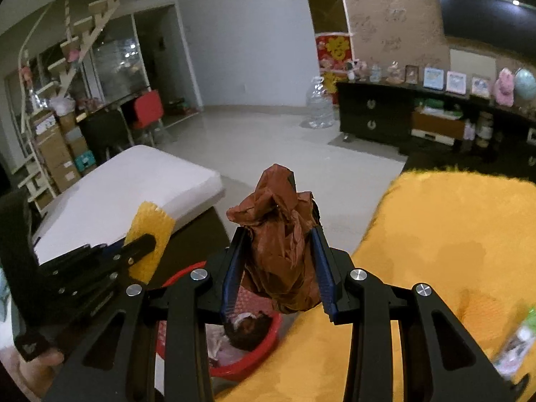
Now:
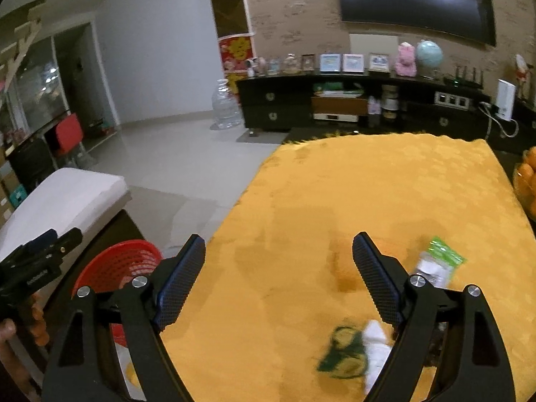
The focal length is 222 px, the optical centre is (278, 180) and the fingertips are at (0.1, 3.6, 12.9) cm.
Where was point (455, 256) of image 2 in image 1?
out of view
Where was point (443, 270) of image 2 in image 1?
[531, 339]
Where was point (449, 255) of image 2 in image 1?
out of view
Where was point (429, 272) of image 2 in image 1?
[523, 339]
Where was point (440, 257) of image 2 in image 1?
[532, 327]
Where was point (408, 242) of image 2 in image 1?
[510, 305]
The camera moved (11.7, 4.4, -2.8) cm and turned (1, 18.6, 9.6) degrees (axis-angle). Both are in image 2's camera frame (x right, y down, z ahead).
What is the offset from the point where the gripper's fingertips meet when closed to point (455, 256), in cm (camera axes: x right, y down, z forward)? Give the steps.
In image 1: out of view, so can't triangulate
Depth ≈ 20.4 cm
Right of the camera ≈ 22.6 cm
Down from the camera ≈ 9.6 cm
From the fingertips = (right, down, depth) − fingertips = (22.6, 9.6, 20.4) − (0.1, 3.6, 12.9) = (22.5, 6.0, 7.5) cm
Between the fingers? no
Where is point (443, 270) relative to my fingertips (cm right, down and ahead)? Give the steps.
In image 1: (531, 339)
Lens distortion: too large to triangulate
Depth ≈ 19.2 cm
Right of the camera ≈ 19.5 cm
Down from the camera ≈ 10.6 cm
From the fingertips = (right, down, depth) − fingertips = (19.5, 10.6, 19.2) − (0.1, 3.6, 12.9) = (19.4, 7.0, 6.3) cm
Between the fingers? no
